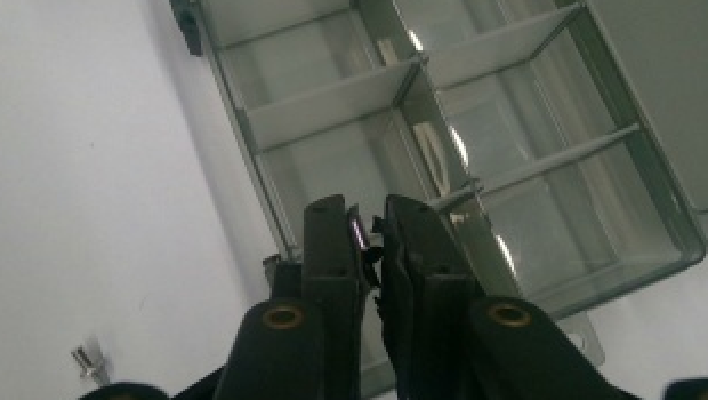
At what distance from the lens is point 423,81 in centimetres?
17.6

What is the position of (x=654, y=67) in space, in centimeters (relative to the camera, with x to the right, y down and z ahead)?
(13.2, -5.8, 22.7)

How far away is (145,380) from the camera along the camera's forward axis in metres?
0.182

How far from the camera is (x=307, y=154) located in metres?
0.204

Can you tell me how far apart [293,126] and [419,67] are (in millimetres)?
50

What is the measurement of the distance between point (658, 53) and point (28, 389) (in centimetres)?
29.5

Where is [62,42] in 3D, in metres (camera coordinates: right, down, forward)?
(-0.124, -0.067, 0.203)

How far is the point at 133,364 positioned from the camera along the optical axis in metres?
0.183

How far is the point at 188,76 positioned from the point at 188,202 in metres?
0.054

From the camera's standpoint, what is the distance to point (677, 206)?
0.173m

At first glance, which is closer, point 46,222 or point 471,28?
point 46,222

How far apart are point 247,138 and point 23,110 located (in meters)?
0.109

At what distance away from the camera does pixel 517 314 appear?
0.070 m

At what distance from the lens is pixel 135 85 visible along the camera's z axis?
0.203m

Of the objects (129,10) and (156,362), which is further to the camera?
(129,10)

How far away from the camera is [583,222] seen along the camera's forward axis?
211mm

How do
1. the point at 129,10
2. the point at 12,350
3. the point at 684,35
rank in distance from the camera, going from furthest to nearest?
1. the point at 684,35
2. the point at 129,10
3. the point at 12,350
